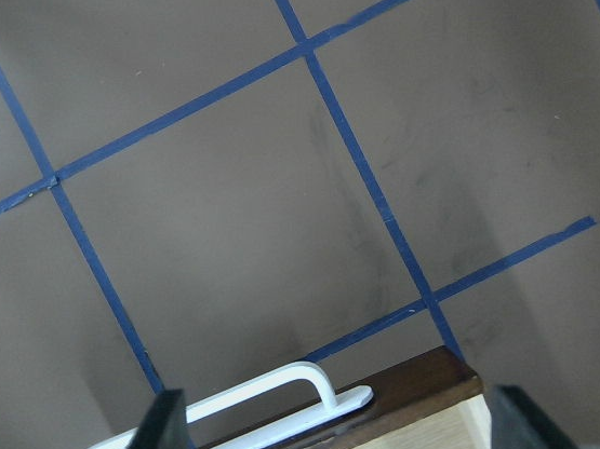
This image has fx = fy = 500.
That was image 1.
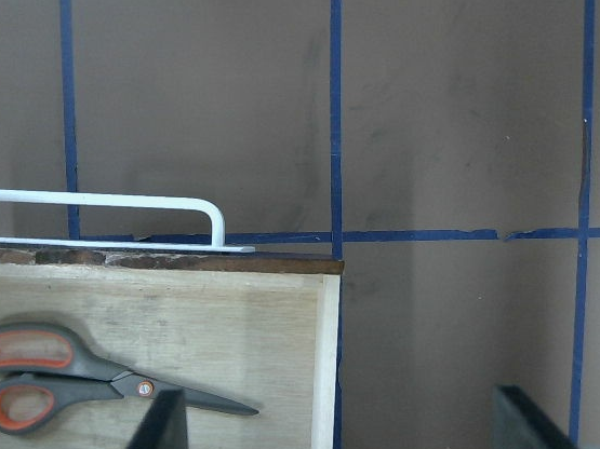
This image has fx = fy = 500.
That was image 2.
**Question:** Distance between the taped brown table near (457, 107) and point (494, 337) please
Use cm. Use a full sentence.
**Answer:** Measured in 3D, the distance from the taped brown table near (457, 107) to point (494, 337) is 22.8 cm.

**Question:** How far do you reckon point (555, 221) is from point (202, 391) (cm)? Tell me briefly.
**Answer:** As the crow flies, point (555, 221) to point (202, 391) is 36.1 cm.

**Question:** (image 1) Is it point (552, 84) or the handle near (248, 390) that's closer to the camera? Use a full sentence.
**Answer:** When point (552, 84) and the handle near (248, 390) are compared by distance to the camera, the closer is the handle near (248, 390).

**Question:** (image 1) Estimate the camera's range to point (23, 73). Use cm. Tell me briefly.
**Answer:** Along the camera's viewing axis, point (23, 73) is 42.5 cm out.

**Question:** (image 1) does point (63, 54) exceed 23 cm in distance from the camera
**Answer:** Yep

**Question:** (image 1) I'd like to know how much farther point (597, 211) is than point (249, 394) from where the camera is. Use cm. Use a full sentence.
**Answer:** Point (597, 211) sits deeper in the scene than point (249, 394), by 12.9 cm.

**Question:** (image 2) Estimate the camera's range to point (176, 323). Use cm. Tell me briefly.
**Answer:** The range from the camera to point (176, 323) is 36.0 cm.

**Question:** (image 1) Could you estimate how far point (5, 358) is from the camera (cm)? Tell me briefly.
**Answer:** Point (5, 358) is at a depth of 44.5 cm.

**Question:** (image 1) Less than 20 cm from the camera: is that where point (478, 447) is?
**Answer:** Nope

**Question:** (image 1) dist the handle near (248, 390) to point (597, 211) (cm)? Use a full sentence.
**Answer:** The handle near (248, 390) and point (597, 211) sit about 33.2 cm from each other.

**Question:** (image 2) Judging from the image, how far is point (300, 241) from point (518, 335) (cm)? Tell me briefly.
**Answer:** From point (300, 241) to point (518, 335) it is 23.5 cm.

